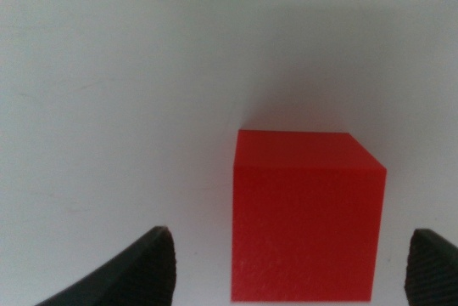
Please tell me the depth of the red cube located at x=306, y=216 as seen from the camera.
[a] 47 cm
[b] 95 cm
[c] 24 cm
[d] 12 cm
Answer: d
